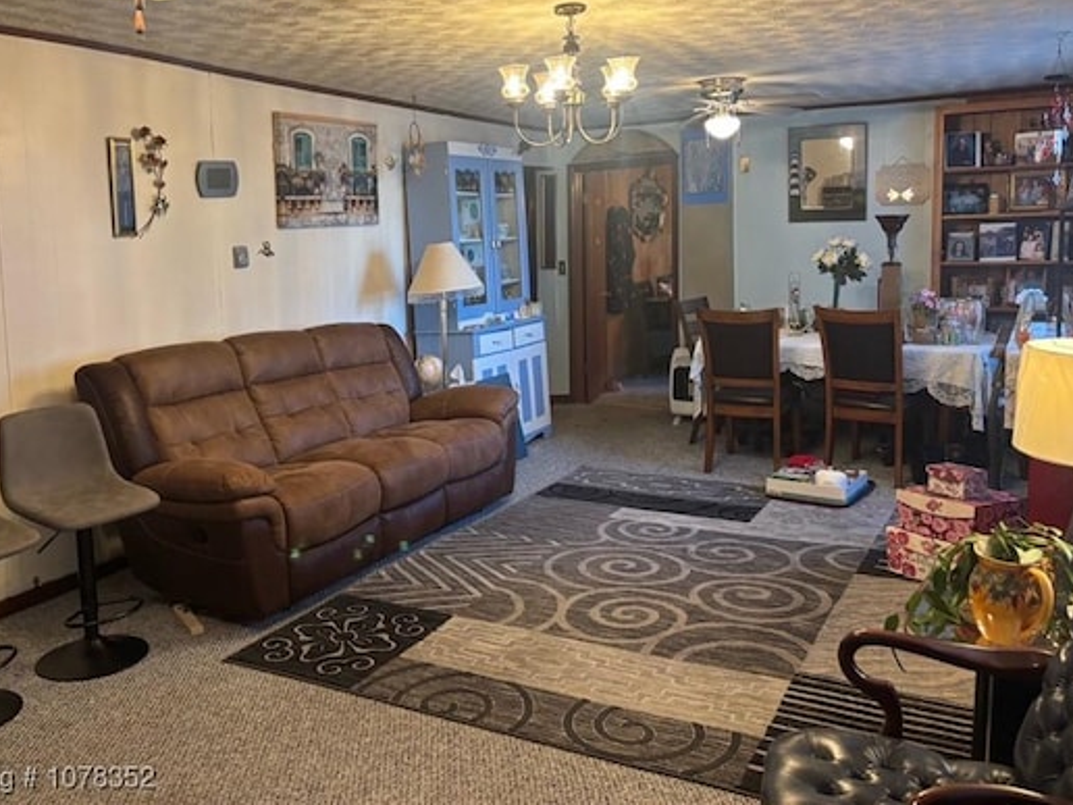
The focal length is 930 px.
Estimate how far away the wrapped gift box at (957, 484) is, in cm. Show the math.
Edges: (926, 478), (989, 486)
Real size ~ 25.4 cm
Size in pixels = sqrt((989 - 926)**2 + (486 - 478)**2) = 64 px
Distance = focal length * real size / size in pixels = 930 * 25.4 / 64 = 369.1 cm
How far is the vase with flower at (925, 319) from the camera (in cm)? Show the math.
Edges: (924, 289), (923, 344)
Real size ~ 31.3 cm
Size in pixels = sqrt((924 - 923)**2 + (344 - 289)**2) = 55 px
Distance = focal length * real size / size in pixels = 930 * 31.3 / 55 = 529.3 cm
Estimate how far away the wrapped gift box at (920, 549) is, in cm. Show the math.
Edges: (887, 526), (948, 546)
Real size ~ 25.8 cm
Size in pixels = sqrt((948 - 887)**2 + (546 - 526)**2) = 64 px
Distance = focal length * real size / size in pixels = 930 * 25.8 / 64 = 374.9 cm
